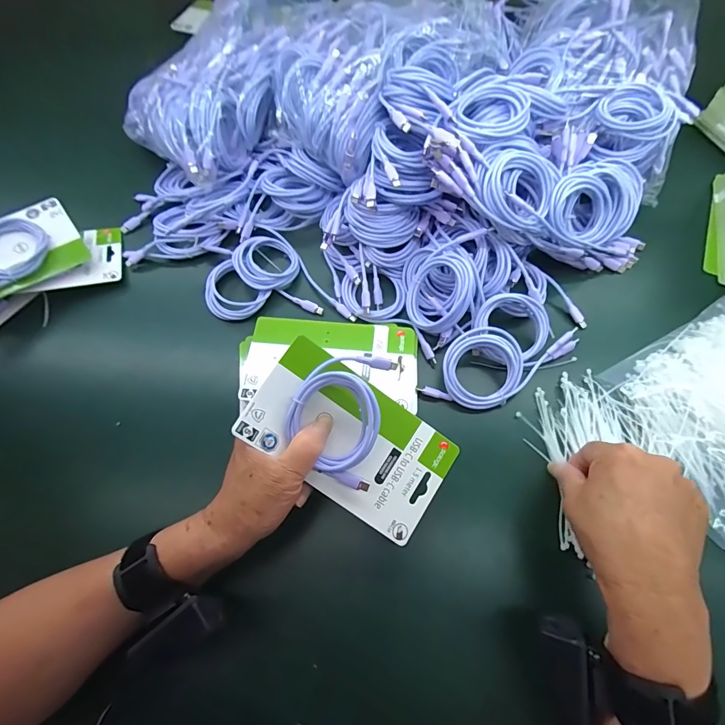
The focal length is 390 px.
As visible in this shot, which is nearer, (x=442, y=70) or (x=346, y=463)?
(x=346, y=463)

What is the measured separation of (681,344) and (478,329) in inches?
8.64

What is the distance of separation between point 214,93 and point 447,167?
29.3 cm

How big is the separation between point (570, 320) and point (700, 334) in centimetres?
12.9

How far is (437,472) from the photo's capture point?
1.153 feet

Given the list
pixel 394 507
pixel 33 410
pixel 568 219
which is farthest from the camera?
pixel 33 410

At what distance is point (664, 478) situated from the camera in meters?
0.282

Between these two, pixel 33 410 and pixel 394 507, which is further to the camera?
pixel 33 410

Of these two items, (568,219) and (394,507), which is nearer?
(394,507)

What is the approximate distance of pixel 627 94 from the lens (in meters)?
0.450

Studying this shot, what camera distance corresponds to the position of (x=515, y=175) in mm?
400

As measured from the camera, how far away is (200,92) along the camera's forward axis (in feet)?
1.476

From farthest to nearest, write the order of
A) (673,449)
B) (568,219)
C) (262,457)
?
(568,219) > (673,449) > (262,457)

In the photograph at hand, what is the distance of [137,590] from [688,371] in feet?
1.792

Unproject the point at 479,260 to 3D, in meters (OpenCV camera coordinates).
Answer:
(0.130, -0.114, 0.437)

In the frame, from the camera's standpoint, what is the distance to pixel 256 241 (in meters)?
0.493

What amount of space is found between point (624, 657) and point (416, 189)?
443 mm

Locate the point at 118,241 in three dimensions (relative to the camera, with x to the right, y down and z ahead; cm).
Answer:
(-32.5, -16.1, 52.2)

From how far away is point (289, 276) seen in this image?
19.18 inches

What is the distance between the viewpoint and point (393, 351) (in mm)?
428

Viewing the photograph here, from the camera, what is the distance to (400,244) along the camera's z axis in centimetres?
47.0

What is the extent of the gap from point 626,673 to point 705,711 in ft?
0.133

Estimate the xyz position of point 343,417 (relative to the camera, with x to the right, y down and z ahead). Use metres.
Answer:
(-0.017, 0.049, 0.346)
